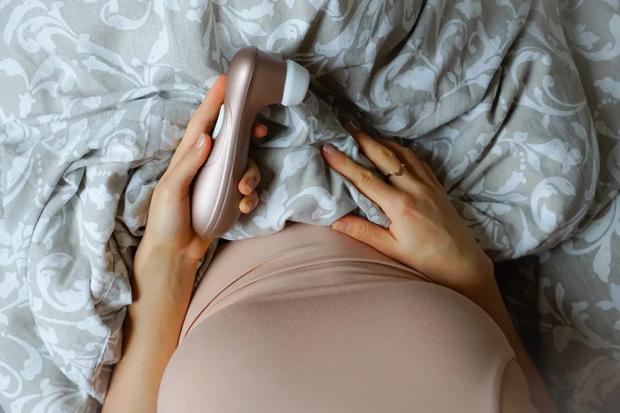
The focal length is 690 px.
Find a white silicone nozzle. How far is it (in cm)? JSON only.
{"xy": [295, 83], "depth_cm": 53.4}
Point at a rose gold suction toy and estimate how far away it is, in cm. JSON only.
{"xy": [236, 132], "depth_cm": 54.8}
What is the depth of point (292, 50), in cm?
55.8
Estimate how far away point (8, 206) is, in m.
0.611
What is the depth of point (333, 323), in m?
0.532
